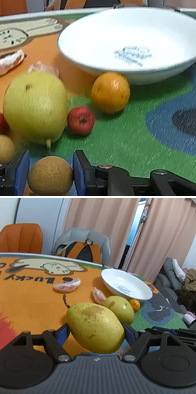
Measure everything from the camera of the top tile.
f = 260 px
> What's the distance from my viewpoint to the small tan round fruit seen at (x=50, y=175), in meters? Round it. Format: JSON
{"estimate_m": 0.12}
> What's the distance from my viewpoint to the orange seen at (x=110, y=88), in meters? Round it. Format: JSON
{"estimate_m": 0.24}
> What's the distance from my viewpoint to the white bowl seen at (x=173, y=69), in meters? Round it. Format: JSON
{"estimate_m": 0.26}
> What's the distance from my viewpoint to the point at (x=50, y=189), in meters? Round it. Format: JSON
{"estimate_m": 0.12}
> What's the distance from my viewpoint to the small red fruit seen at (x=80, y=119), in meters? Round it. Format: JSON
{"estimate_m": 0.23}
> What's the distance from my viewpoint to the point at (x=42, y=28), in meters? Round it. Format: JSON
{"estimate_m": 0.50}
